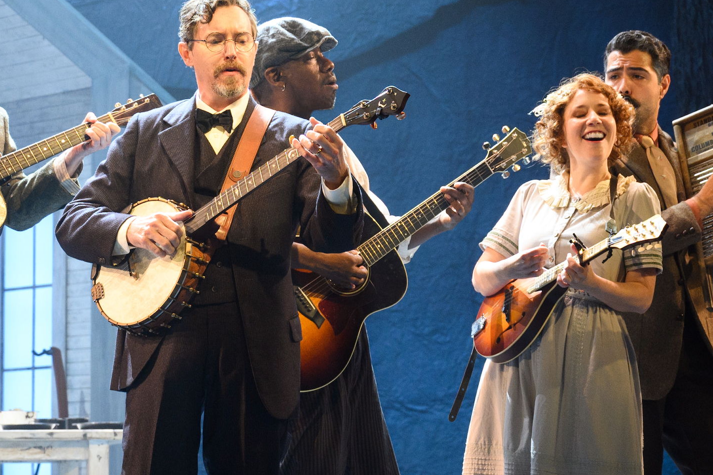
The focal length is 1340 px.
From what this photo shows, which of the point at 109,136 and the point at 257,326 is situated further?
the point at 109,136

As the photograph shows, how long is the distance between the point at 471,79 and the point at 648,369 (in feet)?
19.2

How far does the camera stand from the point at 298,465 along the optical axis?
3.77 meters

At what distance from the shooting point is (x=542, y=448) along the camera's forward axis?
312cm

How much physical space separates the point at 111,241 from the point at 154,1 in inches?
244

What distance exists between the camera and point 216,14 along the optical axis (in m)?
3.11

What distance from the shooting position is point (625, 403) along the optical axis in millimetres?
3131

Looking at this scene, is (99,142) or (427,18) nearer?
(99,142)

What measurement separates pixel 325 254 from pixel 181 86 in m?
5.35

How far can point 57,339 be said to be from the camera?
9.57m

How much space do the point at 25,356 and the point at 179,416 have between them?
7227mm

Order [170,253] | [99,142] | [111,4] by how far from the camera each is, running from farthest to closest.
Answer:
[111,4]
[99,142]
[170,253]

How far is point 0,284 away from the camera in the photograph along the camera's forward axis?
10.1m

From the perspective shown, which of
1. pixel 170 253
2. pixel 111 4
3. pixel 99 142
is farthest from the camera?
pixel 111 4

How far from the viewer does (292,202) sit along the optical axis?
3.14 metres

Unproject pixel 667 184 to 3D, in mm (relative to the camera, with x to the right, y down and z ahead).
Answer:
(920, -156, 3910)

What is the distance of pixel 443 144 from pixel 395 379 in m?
1.67

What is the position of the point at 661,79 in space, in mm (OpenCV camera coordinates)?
(917, -474, 3974)

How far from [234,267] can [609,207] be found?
96 cm

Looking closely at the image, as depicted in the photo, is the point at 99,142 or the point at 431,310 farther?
the point at 431,310

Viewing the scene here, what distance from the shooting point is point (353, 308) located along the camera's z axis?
3.91 meters

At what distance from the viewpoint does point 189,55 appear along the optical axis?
3.21m

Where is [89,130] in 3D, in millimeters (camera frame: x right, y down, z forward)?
(-687, -275, 3512)
